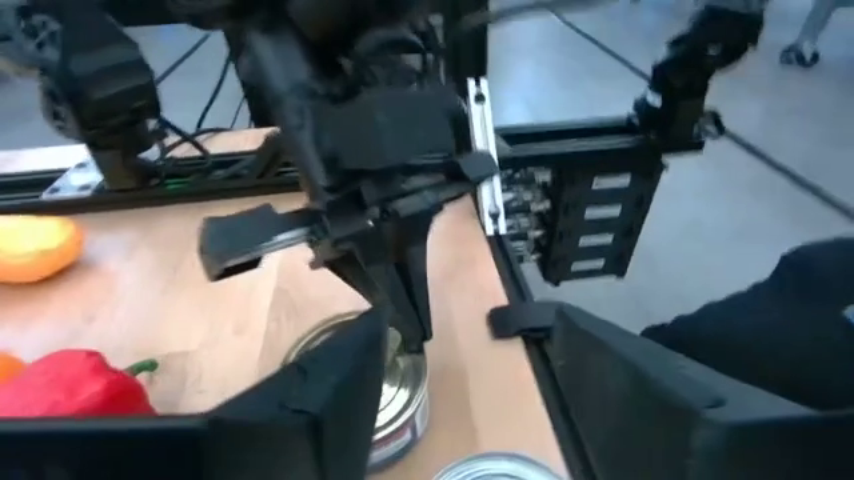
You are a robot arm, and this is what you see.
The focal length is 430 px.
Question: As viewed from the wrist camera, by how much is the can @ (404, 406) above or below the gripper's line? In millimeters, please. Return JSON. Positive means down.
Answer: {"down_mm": 111}

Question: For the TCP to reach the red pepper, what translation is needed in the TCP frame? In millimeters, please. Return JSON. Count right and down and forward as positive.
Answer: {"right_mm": -195, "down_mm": 87, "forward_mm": 83}

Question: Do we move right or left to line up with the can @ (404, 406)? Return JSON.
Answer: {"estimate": "left"}

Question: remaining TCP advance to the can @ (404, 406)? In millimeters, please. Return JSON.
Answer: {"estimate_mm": 99}

